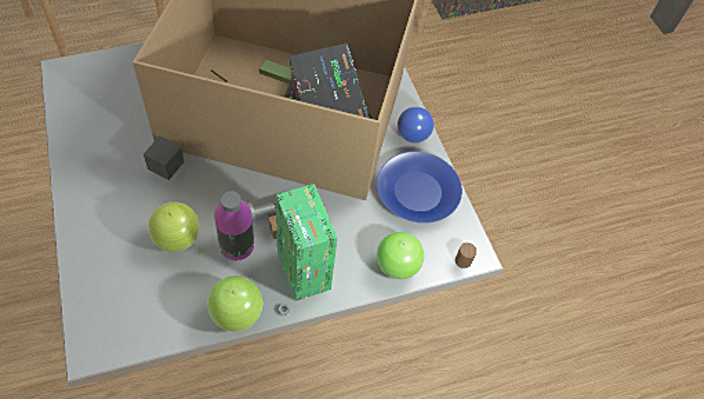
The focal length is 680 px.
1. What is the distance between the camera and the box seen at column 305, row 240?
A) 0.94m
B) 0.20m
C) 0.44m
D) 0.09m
A) 0.94m
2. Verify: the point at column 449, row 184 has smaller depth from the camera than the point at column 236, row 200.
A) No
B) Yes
A) No
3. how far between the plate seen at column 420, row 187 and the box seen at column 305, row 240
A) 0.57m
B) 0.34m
B) 0.34m
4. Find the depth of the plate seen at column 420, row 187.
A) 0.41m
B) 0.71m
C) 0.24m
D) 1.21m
D) 1.21m
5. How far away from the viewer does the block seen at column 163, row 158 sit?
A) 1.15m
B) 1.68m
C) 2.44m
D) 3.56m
A) 1.15m
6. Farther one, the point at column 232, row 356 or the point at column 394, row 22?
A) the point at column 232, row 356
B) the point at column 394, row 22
A) the point at column 232, row 356
